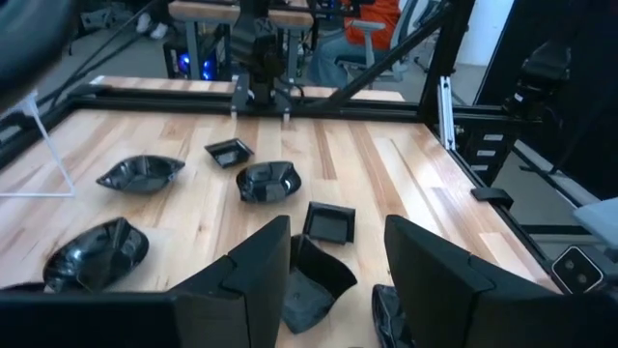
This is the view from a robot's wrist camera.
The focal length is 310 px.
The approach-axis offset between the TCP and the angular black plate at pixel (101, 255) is 169 mm.
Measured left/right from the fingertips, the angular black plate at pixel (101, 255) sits 221 mm to the left.
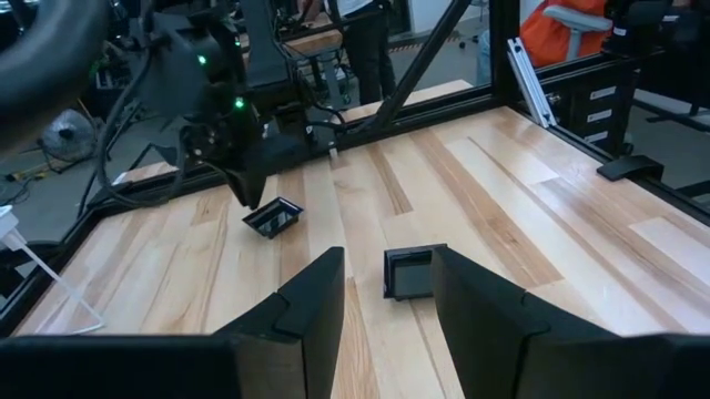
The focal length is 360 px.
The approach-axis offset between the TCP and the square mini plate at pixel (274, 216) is 340 mm.
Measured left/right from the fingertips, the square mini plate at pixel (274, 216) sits 120 mm to the left.
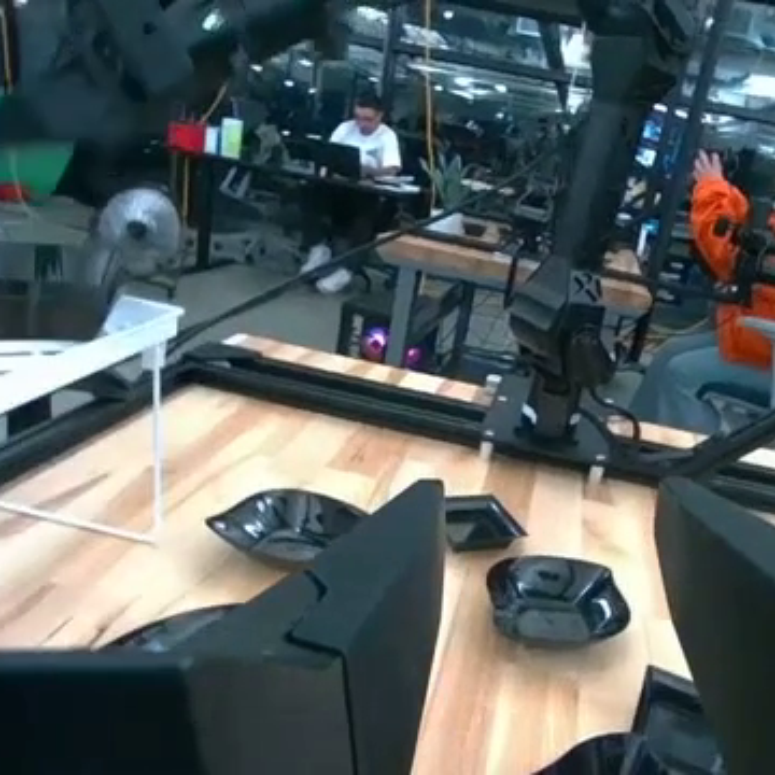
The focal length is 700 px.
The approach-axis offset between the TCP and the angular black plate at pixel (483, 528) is 356 mm.
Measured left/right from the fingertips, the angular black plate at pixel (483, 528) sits 17 mm to the left.
